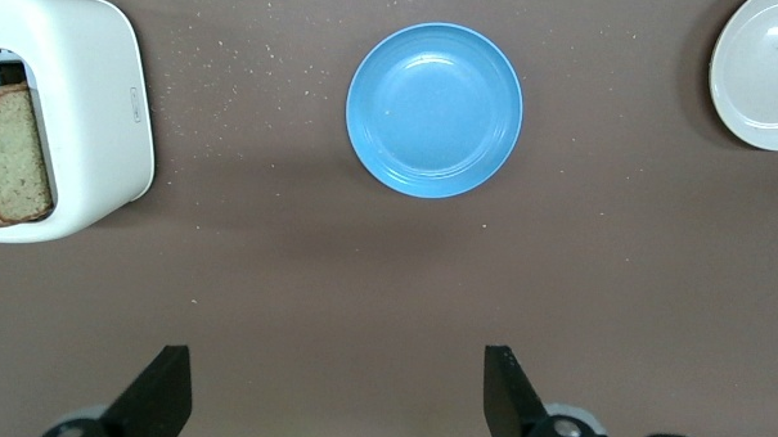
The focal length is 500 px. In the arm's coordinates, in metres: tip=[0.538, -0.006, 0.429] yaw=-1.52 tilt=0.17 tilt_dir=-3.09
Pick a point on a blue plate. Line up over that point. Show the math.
Blue plate: pixel (434, 108)
Where the gripper would land: (361, 127)
Error right in the picture ≈ 0.084 m
Error up in the picture ≈ 0.019 m
Picture right, in the arm's axes = (cos(yaw), sin(yaw)) = (cos(-1.52), sin(-1.52)) = (0.051, -0.999)
Picture up, in the arm's axes = (-sin(yaw), cos(yaw)) = (0.999, 0.051)
Move = error right × picture right + error up × picture up = 0.084 × (0.051, -0.999) + 0.019 × (0.999, 0.051) = (0.023, -0.083) m
Goal = tip + move = (0.538, -0.006) + (0.023, -0.083) = (0.561, -0.089) m
Distance to move = √(0.023² + (-0.083)²) = 0.086 m
Lined up already (within 0.02 m)? 0.086 ≥ 0.02, so no
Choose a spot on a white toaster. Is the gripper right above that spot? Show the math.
White toaster: pixel (90, 111)
Where the gripper would land: (361, 127)
Error right in the picture ≈ -0.241 m
Error up in the picture ≈ 0.041 m
Picture right, in the arm's axes = (cos(yaw), sin(yaw)) = (cos(-1.52), sin(-1.52)) = (0.051, -0.999)
Picture up, in the arm's axes = (-sin(yaw), cos(yaw)) = (0.999, 0.051)
Move = error right × picture right + error up × picture up = -0.241 × (0.051, -0.999) + 0.041 × (0.999, 0.051) = (0.029, 0.243) m
Goal = tip + move = (0.538, -0.006) + (0.029, 0.243) = (0.567, 0.237) m
Distance to move = √(0.029² + 0.243²) = 0.245 m
Lined up (within 0.02 m)? 0.245 ≥ 0.02, so no
